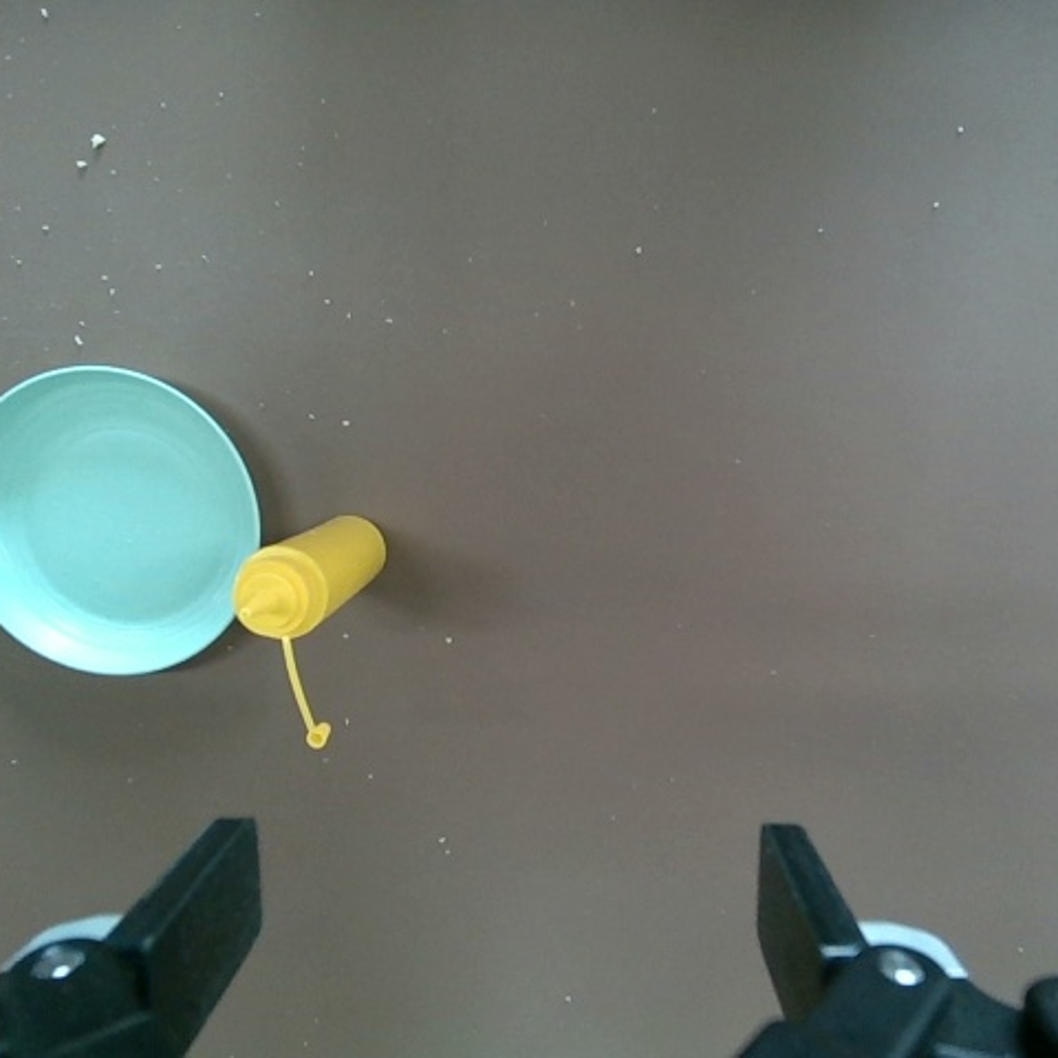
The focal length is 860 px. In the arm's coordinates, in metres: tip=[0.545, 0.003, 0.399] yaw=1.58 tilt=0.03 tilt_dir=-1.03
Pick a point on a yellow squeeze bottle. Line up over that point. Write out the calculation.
Yellow squeeze bottle: at (307, 574)
Where the gripper would land: (565, 545)
Gap right in the picture ≈ -0.126 m
Gap up in the picture ≈ 0.006 m (measured in the arm's xy plane; from this camera angle, the point appears below the landing spot)
Picture right, in the arm's axes = (cos(yaw), sin(yaw)) = (cos(1.58), sin(1.58)) = (-0.009, 1.000)
Picture up, in the arm's axes = (-sin(yaw), cos(yaw)) = (-1.000, -0.009)
Move = gap right × picture right + gap up × picture up = -0.126 × (-0.009, 1.000) + 0.006 × (-1.000, -0.009) = (-0.005, -0.126) m
Target = tip + move = (0.545, 0.003) + (-0.005, -0.126) = (0.540, -0.123) m
Distance to move = √((-0.005)² + (-0.126)²) = 0.126 m
Lined up to begin with (within 0.02 m)? 0.126 ≥ 0.02, so no
